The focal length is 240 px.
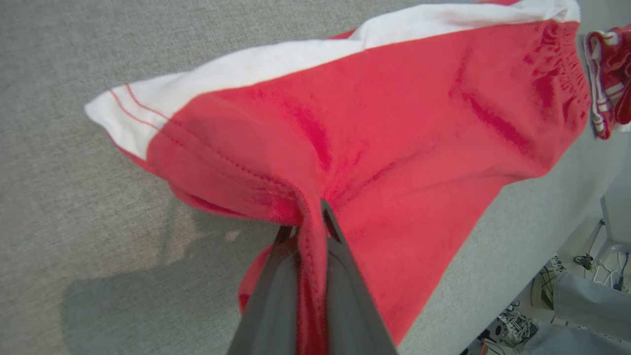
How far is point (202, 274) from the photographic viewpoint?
13.3 cm

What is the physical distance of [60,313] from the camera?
0.355 feet

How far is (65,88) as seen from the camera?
0.111m

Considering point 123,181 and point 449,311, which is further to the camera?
point 449,311

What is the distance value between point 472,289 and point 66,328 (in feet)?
0.933

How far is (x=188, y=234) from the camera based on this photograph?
0.130 m

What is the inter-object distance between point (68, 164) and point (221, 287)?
0.317 ft

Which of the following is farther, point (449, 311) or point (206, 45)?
point (449, 311)

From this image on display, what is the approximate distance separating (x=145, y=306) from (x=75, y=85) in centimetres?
11.6

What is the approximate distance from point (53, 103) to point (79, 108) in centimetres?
1.1

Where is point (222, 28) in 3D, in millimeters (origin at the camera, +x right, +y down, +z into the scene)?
(-54, -93, 139)

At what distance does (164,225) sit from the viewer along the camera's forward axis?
4.95 inches

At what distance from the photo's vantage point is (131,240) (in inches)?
4.72

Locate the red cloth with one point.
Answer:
[395,124]

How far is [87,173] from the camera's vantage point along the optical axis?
0.371 feet

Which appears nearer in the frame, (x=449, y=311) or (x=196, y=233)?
(x=196, y=233)

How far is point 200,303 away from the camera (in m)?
0.133

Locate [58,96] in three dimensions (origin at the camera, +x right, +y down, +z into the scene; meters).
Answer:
(-0.121, -0.043, 0.109)
